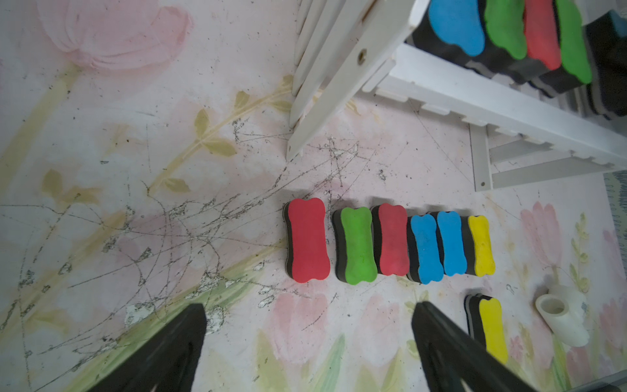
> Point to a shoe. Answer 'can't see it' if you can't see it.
can't see it
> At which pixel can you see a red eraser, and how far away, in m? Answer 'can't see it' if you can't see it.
column 307, row 239, 0.204 m
